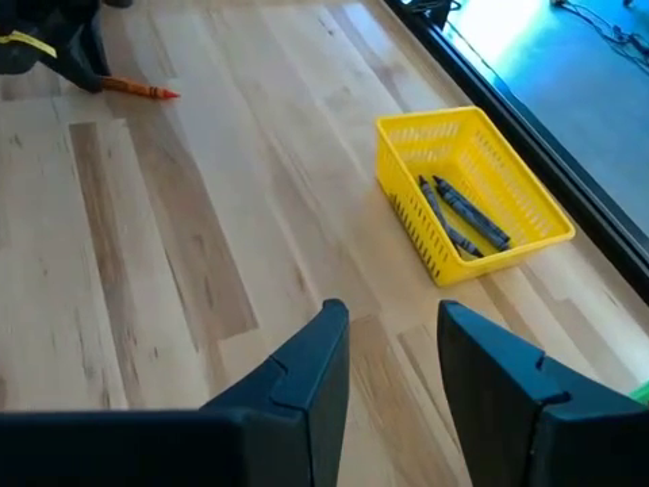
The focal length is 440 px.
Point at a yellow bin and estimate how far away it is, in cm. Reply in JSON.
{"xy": [475, 192], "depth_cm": 41.7}
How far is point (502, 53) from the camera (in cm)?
242.0
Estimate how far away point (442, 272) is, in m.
0.332
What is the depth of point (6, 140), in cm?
34.4
